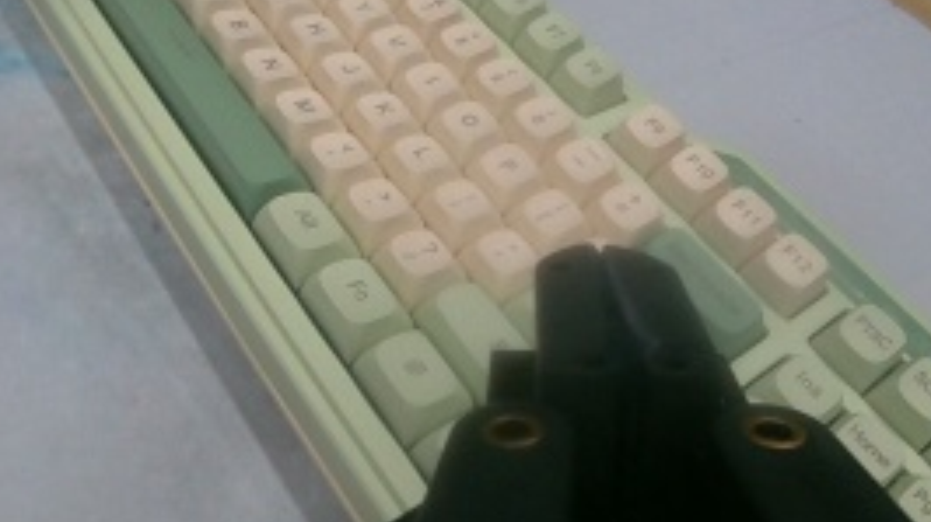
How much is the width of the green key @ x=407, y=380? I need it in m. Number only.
0.017

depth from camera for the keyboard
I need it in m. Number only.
0.205

